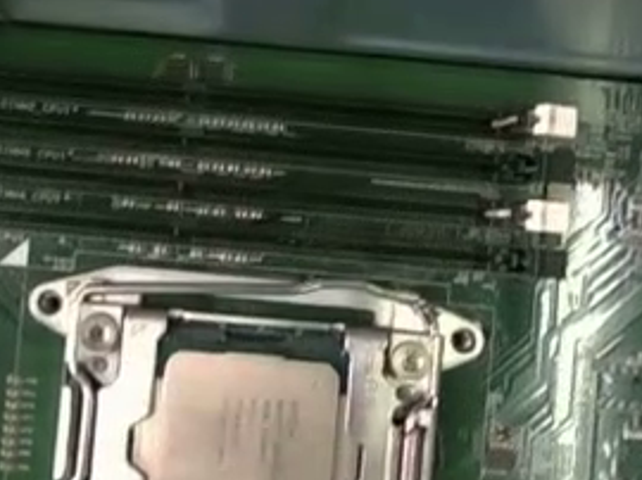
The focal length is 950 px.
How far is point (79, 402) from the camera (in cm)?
21.0
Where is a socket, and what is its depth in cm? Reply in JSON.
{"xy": [93, 436], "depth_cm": 20.9}
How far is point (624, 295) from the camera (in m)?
0.216
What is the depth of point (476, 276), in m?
0.216
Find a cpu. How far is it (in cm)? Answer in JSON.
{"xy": [253, 436], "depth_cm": 20.5}
